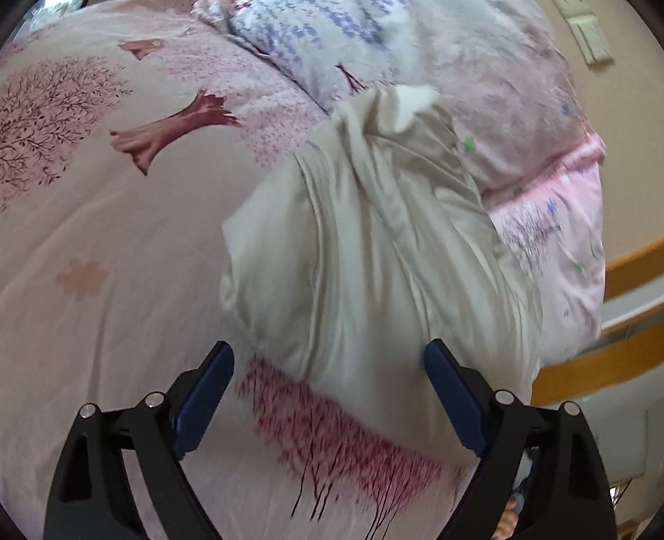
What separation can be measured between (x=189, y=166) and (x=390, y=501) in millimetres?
291

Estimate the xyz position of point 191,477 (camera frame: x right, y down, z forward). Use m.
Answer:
(-0.064, 0.094, 0.082)

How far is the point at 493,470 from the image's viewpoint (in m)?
0.042

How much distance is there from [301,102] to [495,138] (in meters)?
0.238

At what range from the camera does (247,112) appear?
0.586 ft

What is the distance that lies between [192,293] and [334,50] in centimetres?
25.5

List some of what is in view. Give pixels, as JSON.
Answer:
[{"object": "cream padded garment", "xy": [375, 251]}, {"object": "pink tree-print bed sheet", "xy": [92, 251]}]

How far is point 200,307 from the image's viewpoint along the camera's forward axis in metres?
0.117

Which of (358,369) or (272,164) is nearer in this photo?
(358,369)

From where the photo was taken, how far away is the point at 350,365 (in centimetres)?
10.5

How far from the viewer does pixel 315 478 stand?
126mm

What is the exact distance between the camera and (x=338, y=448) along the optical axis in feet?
0.480

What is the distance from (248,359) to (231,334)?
0.015 metres

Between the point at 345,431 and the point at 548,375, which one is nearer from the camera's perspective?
the point at 345,431

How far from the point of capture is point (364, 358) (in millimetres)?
105

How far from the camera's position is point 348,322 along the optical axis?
106 millimetres

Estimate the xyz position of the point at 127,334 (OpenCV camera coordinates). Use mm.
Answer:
(-87, 27, 87)
